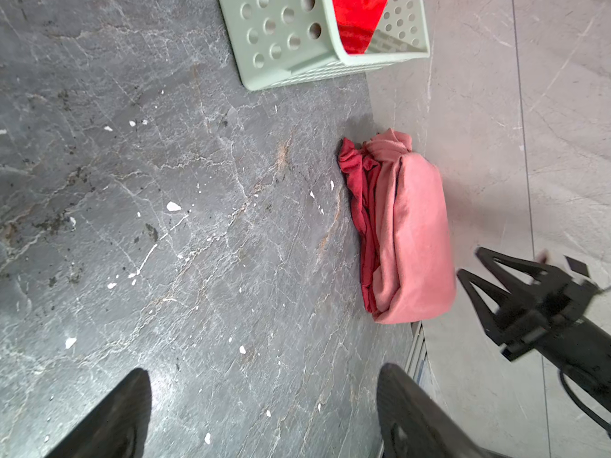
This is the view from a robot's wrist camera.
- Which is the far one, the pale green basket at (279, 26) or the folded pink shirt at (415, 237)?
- The folded pink shirt
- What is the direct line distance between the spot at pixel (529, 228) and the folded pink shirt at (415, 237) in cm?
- 24.0 cm
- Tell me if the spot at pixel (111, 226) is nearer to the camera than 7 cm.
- No
